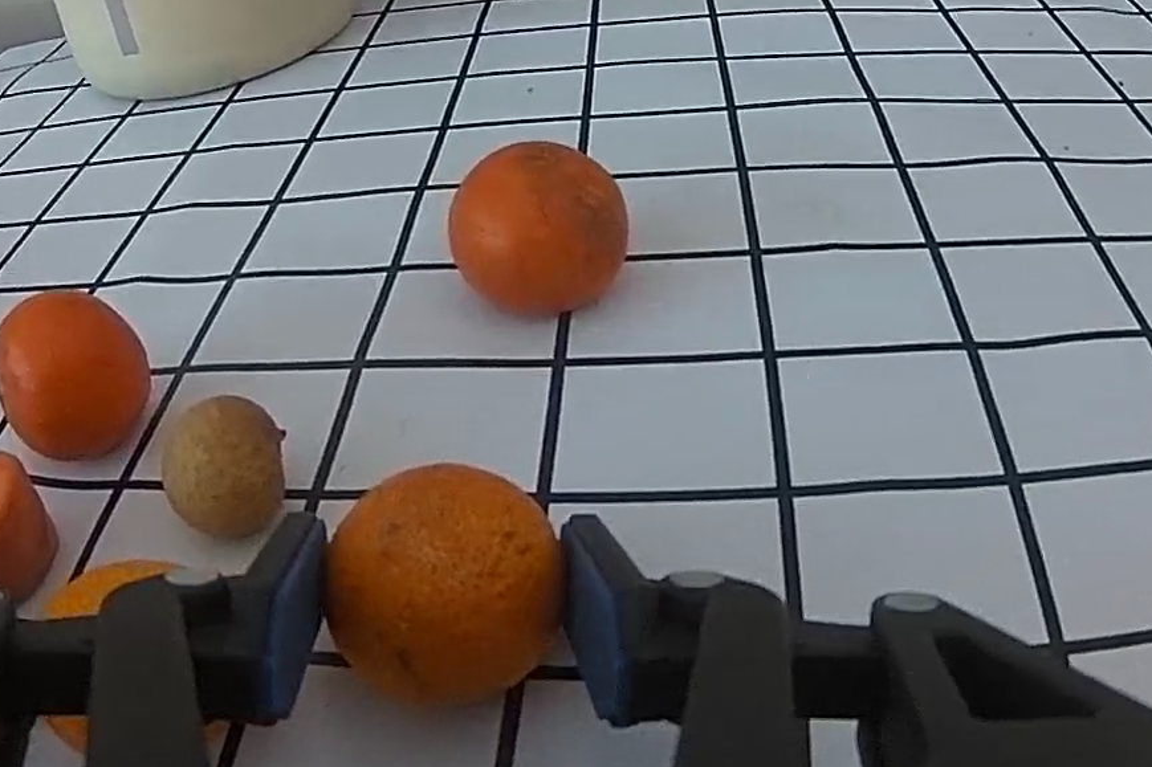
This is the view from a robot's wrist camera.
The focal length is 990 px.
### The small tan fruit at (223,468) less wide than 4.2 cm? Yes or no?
Yes

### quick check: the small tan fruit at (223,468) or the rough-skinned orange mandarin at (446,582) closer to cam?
The rough-skinned orange mandarin

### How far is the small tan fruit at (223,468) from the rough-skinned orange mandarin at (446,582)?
2.8 in

